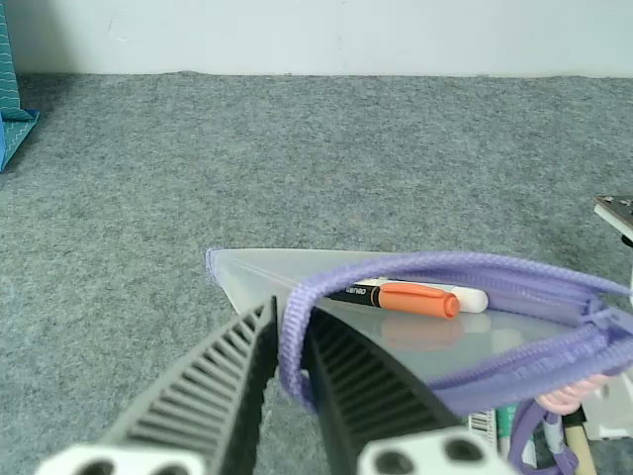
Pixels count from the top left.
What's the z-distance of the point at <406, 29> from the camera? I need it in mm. 455
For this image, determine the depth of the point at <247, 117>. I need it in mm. 438
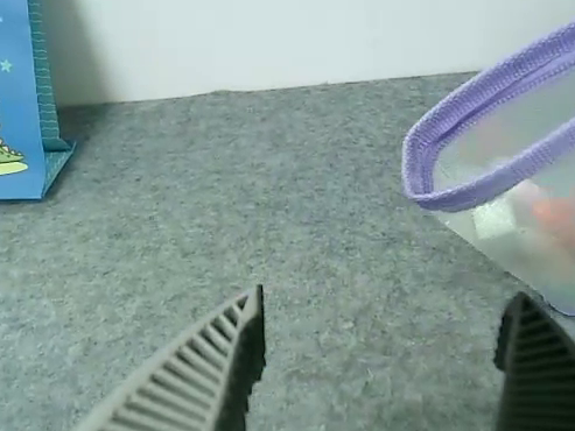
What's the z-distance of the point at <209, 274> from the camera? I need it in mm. 373
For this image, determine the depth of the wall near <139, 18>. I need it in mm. 493
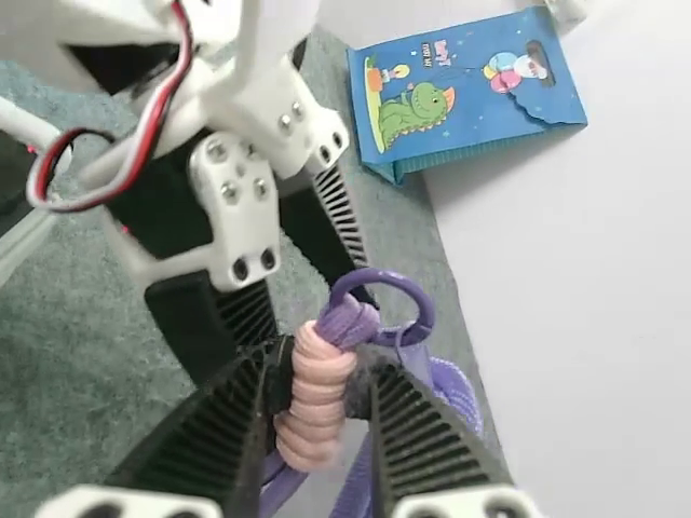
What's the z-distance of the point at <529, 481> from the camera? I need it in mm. 528
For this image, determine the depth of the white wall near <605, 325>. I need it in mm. 510
